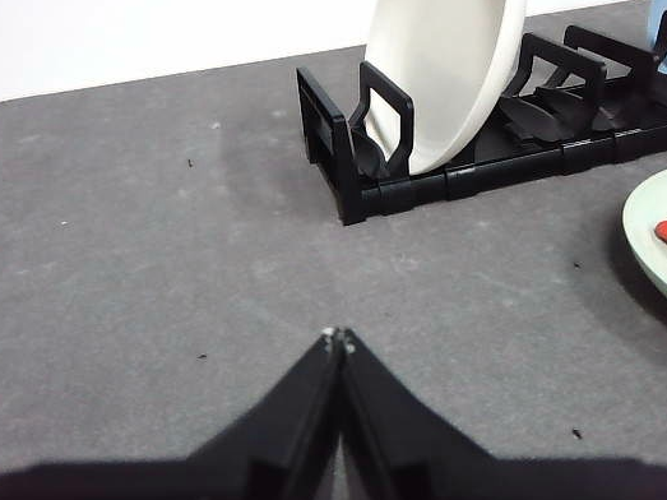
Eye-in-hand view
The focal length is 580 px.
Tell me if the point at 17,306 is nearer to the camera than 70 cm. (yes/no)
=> yes
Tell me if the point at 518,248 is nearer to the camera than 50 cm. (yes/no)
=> yes
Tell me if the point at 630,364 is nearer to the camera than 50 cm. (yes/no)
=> yes
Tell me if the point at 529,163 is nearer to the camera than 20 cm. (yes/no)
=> no
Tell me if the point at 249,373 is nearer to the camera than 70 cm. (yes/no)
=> yes
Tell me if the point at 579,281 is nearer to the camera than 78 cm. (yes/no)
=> yes
